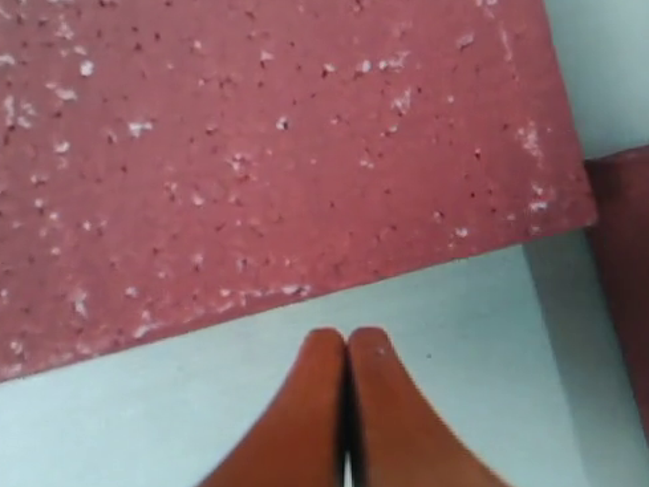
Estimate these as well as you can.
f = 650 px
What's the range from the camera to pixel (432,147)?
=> approx. 13.8 cm
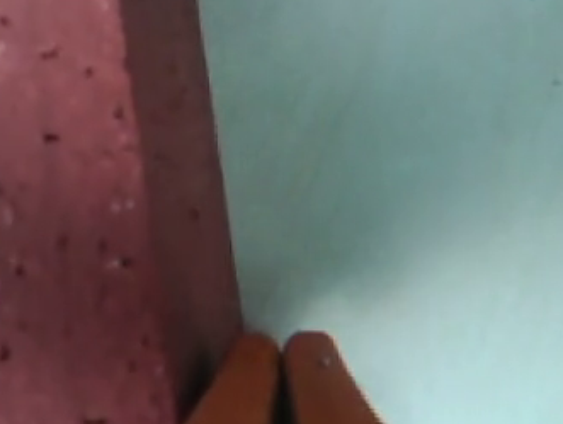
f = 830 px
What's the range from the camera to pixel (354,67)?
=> approx. 14.3 cm
